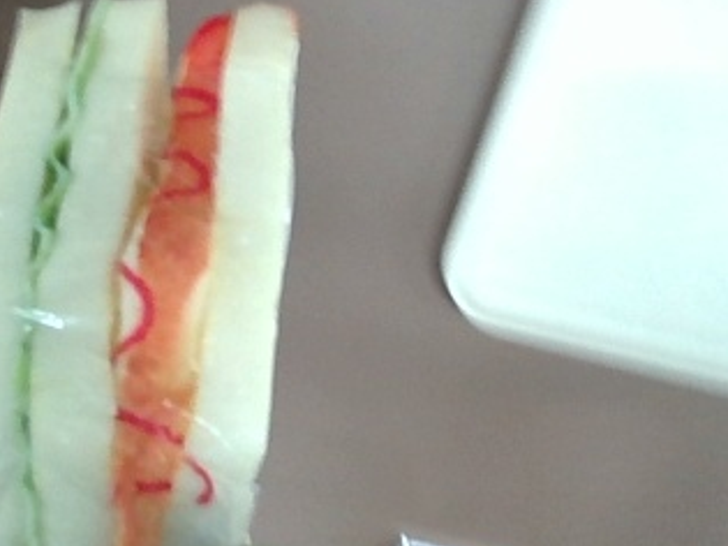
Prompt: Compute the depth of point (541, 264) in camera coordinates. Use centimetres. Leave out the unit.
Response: 44.0

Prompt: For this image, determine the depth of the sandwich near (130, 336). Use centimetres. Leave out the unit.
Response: 11.1

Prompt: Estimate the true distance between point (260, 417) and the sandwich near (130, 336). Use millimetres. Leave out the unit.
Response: 20

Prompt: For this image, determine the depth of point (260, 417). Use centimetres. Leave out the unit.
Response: 11.6

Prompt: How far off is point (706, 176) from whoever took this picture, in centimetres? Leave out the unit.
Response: 42.5

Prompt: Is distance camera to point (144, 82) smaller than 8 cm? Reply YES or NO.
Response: NO

